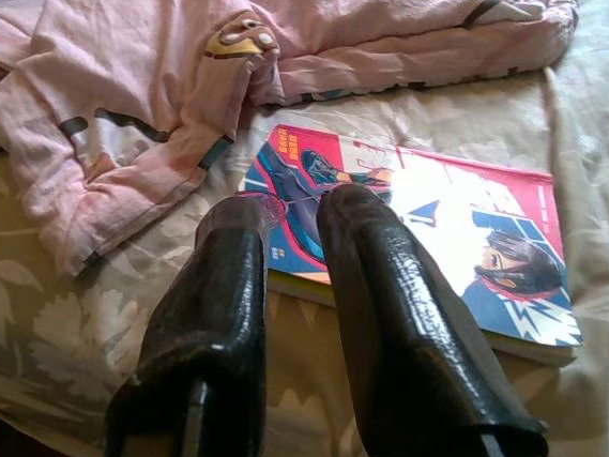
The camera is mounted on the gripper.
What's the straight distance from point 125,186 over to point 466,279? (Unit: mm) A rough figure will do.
223 millimeters
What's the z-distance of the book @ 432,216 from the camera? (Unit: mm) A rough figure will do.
280 millimeters
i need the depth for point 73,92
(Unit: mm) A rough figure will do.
305 millimeters
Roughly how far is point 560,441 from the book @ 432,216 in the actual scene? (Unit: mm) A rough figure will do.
139 millimeters
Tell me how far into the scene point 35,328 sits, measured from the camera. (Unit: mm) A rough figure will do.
271 millimeters
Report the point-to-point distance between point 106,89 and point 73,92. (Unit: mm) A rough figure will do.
23 millimeters
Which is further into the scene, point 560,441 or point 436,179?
point 436,179
